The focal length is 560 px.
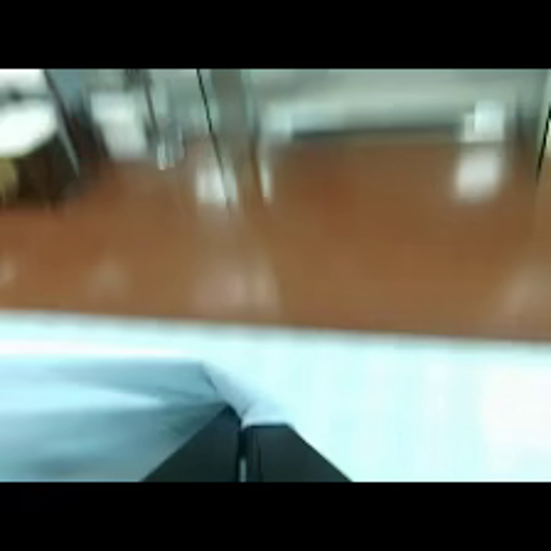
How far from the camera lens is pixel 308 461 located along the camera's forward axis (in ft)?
0.469

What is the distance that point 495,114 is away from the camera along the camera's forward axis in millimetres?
1213

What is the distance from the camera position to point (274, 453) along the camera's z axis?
0.149 metres

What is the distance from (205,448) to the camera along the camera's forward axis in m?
0.151
